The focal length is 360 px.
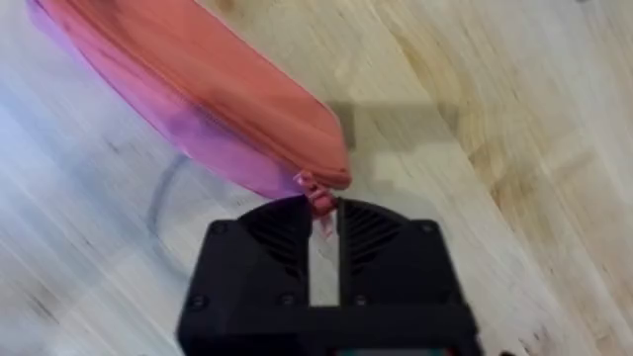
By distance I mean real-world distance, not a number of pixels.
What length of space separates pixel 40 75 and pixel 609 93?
425mm

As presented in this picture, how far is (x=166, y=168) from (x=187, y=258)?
7.2 centimetres

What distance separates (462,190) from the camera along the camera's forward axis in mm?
293

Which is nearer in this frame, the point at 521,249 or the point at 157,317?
the point at 157,317

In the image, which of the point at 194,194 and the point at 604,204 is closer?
the point at 194,194

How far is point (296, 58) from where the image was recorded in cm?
26.0

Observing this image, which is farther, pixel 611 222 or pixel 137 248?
pixel 611 222

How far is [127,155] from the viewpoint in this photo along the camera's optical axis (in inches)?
10.32

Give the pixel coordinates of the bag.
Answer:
(199, 90)

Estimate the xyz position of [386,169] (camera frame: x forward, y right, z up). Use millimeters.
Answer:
(284, 51, 3)

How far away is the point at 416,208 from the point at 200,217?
170 millimetres

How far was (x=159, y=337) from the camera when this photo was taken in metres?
0.293

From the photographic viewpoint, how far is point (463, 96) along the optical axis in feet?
0.913

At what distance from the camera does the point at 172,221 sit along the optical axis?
27.5cm

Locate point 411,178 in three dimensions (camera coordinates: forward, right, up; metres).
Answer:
(0.287, 0.072, -0.005)

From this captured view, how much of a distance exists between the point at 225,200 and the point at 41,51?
0.517ft

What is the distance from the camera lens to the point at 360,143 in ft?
0.910

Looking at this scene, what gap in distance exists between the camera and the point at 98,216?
26.9 centimetres
